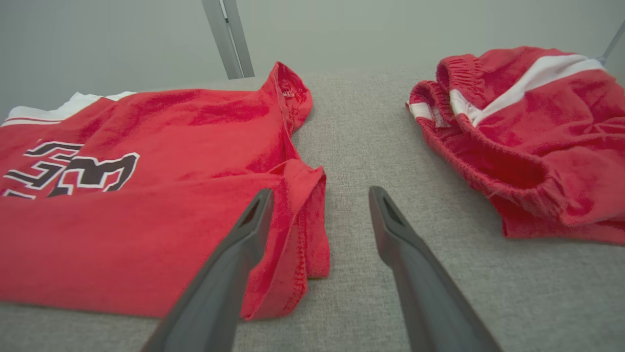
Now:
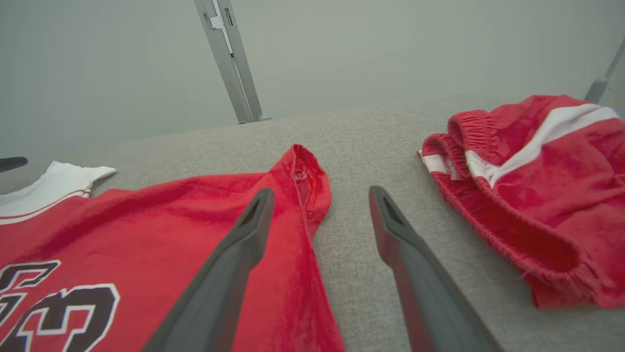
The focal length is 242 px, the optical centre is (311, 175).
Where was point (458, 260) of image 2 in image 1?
[435, 196]
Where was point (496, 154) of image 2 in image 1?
[481, 96]
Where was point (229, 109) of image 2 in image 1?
[220, 70]
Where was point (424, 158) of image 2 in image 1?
[411, 106]
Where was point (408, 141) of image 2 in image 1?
[398, 95]
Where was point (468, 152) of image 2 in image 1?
[452, 91]
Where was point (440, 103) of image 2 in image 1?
[434, 64]
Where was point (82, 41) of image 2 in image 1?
out of view
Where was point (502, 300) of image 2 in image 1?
[473, 230]
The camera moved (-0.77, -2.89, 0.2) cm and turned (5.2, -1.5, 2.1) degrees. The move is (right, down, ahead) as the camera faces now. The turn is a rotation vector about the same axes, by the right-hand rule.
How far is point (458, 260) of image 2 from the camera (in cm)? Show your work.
In image 1: (435, 196)
Lens distortion: small
With the camera's turn undone = (435, 196) rotated by (-5.2, 1.5, -2.1) degrees = (446, 214)
Parallax in y = 214 - 260 = -46 px
Pixels from centre = 214 - 175 = 39 px
Depth = (focal length · move down - pixels from centre · move ahead) / parallax = (242 · (-2.89) - 39 · 0.2) / (-46) = (-699.38 - 7.8) / (-46) = -707.18 / (-46) = 15.4 cm
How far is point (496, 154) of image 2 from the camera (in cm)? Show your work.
In image 1: (481, 96)
Lens distortion: small
With the camera's turn undone = (481, 96) rotated by (-5.2, 1.5, -2.1) degrees = (483, 112)
Parallax in y = 112 - 154 = -42 px
Pixels from centre = 112 - 175 = -63 px
Depth = (focal length · move down - pixels from centre · move ahead) / parallax = (242 · (-2.89) - (-63) · 0.2) / (-42) = (-699.38 - (-12.6)) / (-42) = -686.78 / (-42) = 16.4 cm
